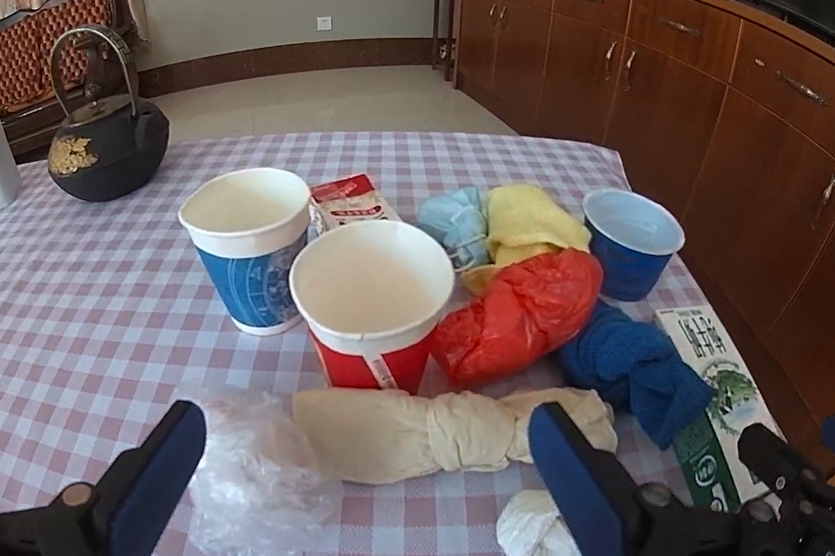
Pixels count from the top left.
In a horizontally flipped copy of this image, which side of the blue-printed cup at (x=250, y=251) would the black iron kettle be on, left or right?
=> right
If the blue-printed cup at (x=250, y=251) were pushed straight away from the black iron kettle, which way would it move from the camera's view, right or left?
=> right
